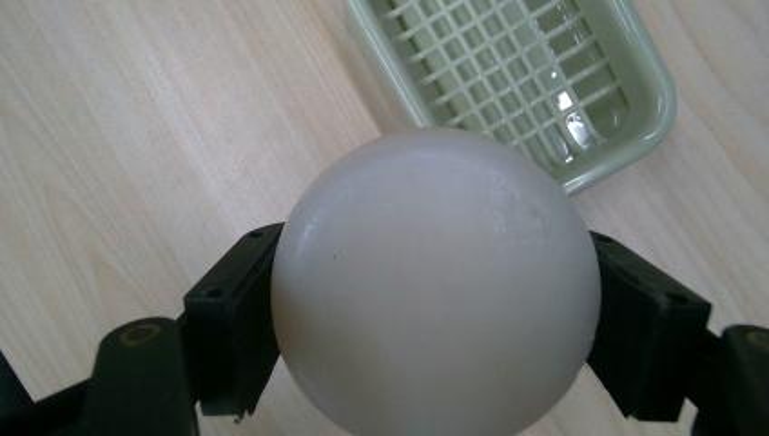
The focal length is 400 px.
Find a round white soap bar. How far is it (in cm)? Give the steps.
Position in the image: (436, 280)
Endpoints: (272, 282), (599, 282)
Apparent size = 599 - 272 = 327 px
Real size ~ 6.4 cm
Depth = focal length * real size / apparent size = 400 * 6.4 / 327 = 7.8 cm
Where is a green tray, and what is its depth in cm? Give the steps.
Position in the image: (537, 73)
Endpoints: (392, 97), (673, 97)
Apparent size = 673 - 392 = 281 px
Real size ~ 9.9 cm
Depth = focal length * real size / apparent size = 400 * 9.9 / 281 = 14.1 cm
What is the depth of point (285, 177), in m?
0.181
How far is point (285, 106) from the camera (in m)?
0.179
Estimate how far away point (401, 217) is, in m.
0.072
